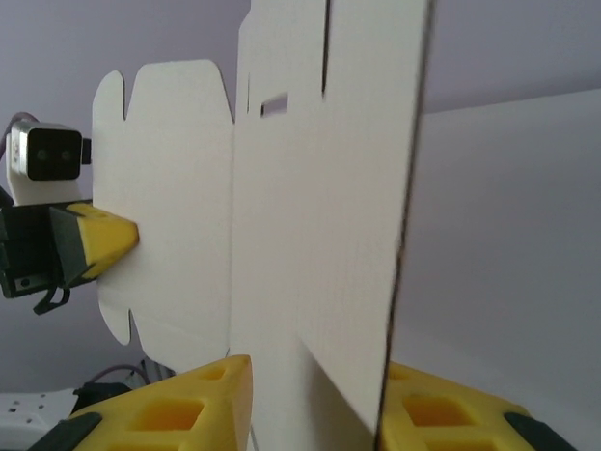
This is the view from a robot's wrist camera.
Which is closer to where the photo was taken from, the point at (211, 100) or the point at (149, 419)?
the point at (149, 419)
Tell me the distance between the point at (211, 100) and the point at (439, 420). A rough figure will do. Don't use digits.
eight inches
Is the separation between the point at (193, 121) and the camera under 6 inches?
no
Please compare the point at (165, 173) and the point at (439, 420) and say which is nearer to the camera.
the point at (439, 420)
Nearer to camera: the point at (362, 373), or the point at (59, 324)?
the point at (362, 373)
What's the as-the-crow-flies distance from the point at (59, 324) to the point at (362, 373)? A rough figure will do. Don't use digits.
thirty-three inches
